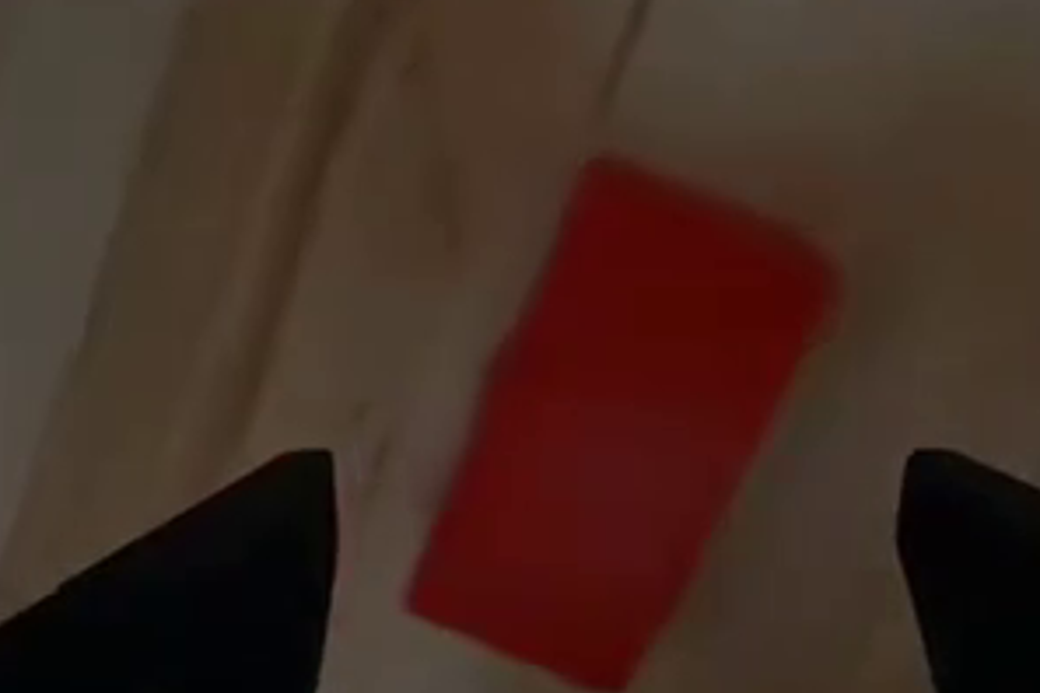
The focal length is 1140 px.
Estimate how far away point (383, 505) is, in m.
0.154
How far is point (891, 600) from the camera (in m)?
0.149
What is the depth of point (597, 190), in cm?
12.9
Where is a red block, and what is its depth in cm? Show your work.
Pixel: (625, 414)
Edges: (493, 371), (738, 482)
Size in the image = √((738 − 493)² + (482 − 371)²) = 269 px
Actual size ≈ 3.2 cm
Depth = focal length × actual size ÷ size in the image = 1140 × 3.2 ÷ 269 = 13.6 cm
